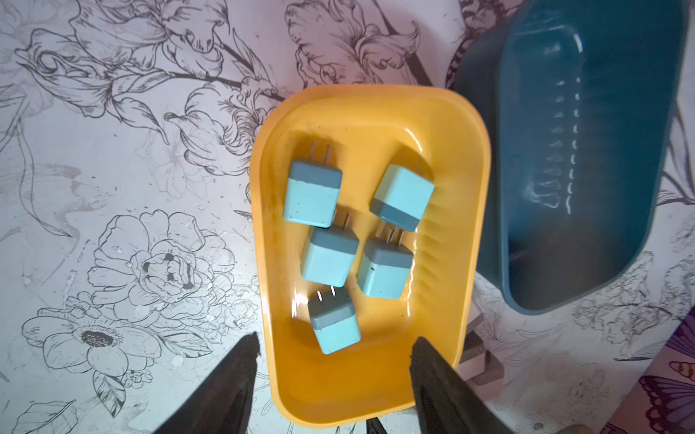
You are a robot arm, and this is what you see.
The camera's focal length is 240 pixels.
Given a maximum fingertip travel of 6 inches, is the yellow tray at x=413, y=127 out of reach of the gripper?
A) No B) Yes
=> B
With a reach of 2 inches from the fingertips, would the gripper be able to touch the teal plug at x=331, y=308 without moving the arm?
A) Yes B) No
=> B
